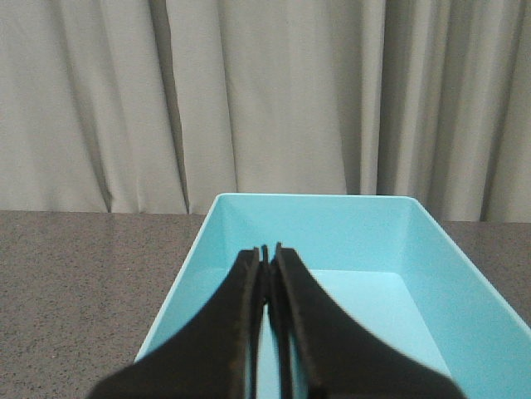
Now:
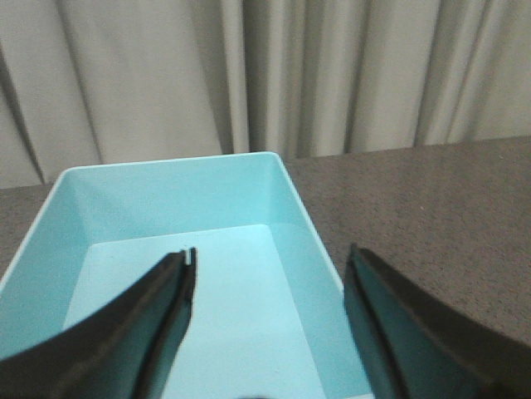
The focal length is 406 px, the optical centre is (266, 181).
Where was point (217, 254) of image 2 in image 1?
[346, 293]
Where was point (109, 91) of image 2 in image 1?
[254, 138]
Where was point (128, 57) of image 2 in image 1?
[274, 109]
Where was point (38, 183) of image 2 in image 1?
[184, 212]
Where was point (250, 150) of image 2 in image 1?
hidden
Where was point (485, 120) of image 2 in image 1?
out of view
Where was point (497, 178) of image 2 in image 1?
out of view
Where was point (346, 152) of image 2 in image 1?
[483, 220]
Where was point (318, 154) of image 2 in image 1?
[450, 218]
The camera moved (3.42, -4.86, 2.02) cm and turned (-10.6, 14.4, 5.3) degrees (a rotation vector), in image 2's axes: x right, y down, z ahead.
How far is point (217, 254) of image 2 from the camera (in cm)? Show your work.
Same point in image 1: (346, 293)
Lens distortion: small
With the camera's turn undone = (346, 293) rotated by (10.6, -14.4, -5.3) degrees = (248, 211)
Shift in y = 211 - 254 = -43 px
Pixels from centre = 211 - 181 = 30 px
Depth = (focal length · move down - pixels from centre · move ahead) / shift = (406 · (-4.86) - 30 · 2.02) / (-43) = (-1973.16 - 60.6) / (-43) = -2033.76 / (-43) = 47.3 cm
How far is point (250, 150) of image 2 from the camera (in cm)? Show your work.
Same point in image 1: hidden, so can't triangulate
Estimated depth ≈ 71.2 cm
